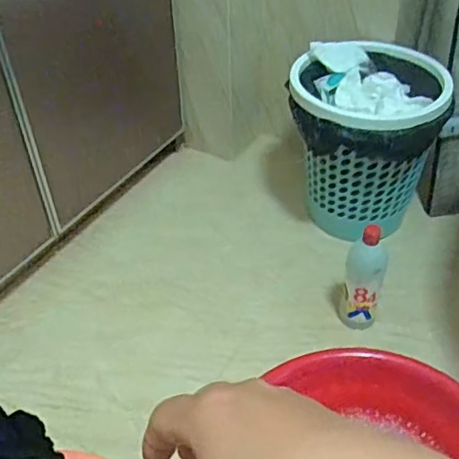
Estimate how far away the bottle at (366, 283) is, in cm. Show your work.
Edges: (375, 224), (352, 327)
Physical size ≈ 16.4 cm
Size in pixels = sqrt((375 - 352)^2 + (327 - 224)^2) = 106 px
Focal length ≈ 570 px
Distance = focal length * physical size / size in pixels = 570 * 16.4 / 106 = 88.2 cm
